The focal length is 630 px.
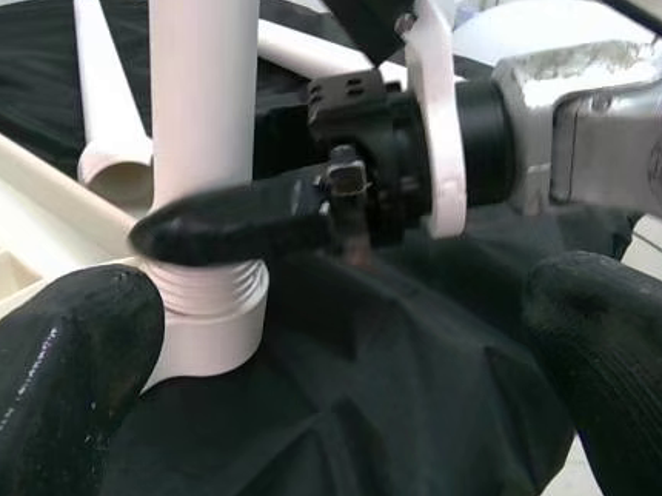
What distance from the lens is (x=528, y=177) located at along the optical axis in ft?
0.71

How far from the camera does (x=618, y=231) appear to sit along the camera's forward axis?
37.1 cm

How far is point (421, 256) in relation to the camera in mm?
309

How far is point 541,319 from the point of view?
3.76 inches

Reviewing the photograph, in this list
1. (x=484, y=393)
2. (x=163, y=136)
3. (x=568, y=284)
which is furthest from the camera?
(x=484, y=393)

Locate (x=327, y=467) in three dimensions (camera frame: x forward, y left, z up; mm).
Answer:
(206, 1, -72)

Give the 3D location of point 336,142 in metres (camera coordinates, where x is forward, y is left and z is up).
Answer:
(0.208, -0.002, 0.035)

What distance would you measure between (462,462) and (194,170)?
0.13 m

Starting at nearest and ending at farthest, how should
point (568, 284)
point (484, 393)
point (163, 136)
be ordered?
point (568, 284) → point (163, 136) → point (484, 393)

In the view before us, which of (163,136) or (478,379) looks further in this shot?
(478,379)

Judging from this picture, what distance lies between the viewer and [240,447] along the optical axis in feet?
0.68

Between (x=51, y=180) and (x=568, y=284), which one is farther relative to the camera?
(x=51, y=180)

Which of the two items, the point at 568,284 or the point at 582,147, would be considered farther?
the point at 582,147

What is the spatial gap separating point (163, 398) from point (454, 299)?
0.445ft

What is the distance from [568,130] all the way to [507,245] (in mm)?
127

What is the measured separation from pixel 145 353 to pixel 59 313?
0.81 inches

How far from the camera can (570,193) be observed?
22.0 centimetres

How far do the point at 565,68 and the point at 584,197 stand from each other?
0.04 metres

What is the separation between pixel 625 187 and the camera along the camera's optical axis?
208 millimetres

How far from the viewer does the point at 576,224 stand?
14.36 inches

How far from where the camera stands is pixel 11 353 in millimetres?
65

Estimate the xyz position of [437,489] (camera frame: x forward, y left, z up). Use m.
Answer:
(0.207, -0.035, -0.078)

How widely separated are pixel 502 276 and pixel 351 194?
0.14m
